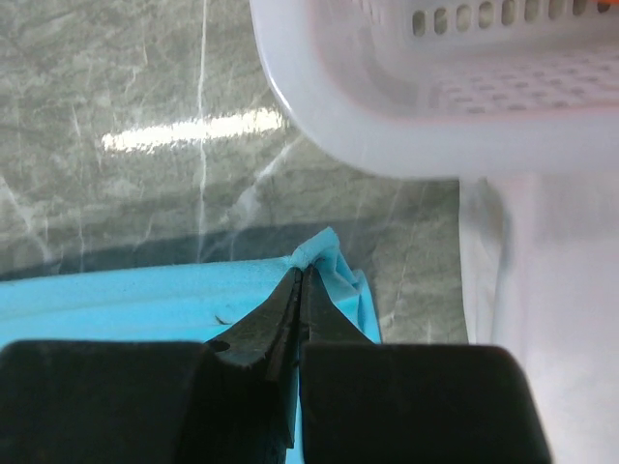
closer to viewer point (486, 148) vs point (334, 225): point (486, 148)
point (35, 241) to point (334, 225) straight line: 19.0 centimetres
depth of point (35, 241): 23.8 centimetres
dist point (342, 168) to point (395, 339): 10.6 centimetres
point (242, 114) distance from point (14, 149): 14.1 centimetres
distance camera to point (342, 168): 20.0 centimetres
